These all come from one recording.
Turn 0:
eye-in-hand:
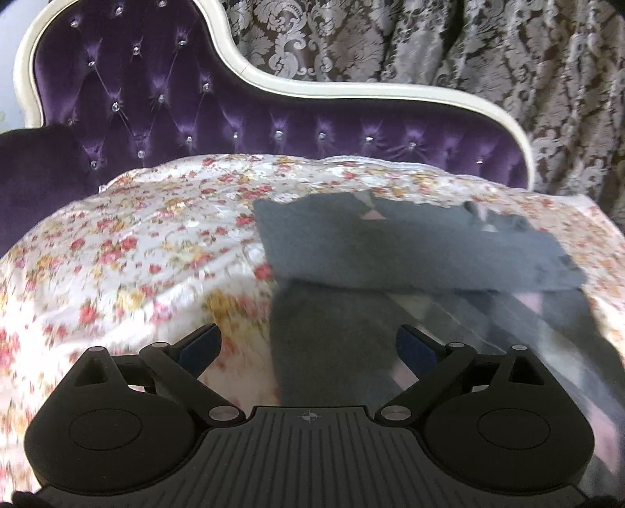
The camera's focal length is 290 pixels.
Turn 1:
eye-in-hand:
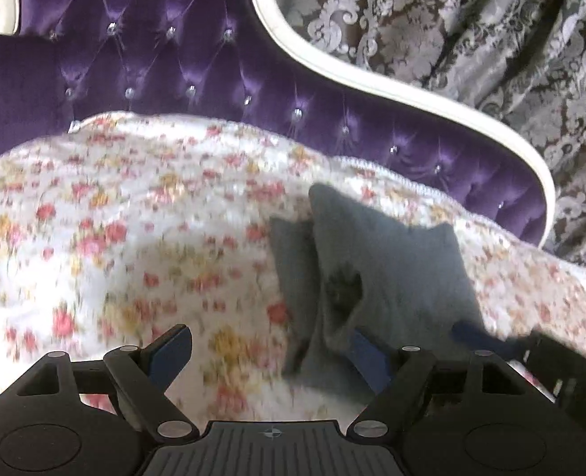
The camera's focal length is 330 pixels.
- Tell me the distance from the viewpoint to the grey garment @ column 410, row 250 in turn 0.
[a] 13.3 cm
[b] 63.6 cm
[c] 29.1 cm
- c
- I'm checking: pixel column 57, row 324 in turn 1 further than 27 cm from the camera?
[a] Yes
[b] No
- b
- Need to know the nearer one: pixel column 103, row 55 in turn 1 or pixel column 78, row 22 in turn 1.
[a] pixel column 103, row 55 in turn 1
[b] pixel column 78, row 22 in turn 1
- b
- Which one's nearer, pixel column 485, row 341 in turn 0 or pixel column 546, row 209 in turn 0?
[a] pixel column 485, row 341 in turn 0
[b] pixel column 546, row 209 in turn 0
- a
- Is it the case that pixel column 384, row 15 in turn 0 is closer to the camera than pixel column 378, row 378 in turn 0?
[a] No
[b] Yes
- a
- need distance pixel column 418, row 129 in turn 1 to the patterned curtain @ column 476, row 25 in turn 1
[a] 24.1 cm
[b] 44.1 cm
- a
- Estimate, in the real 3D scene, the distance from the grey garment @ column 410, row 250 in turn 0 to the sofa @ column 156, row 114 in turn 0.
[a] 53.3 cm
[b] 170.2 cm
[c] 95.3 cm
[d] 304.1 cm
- a
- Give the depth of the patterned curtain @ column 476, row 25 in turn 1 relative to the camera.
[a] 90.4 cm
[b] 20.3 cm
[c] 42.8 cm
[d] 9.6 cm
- c
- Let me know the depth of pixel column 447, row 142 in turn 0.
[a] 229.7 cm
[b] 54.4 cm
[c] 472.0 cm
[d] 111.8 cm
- b
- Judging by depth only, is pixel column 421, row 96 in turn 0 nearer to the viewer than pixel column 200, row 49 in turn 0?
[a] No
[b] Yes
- a
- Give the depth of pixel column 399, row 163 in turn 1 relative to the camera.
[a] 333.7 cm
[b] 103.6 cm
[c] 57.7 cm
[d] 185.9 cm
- c
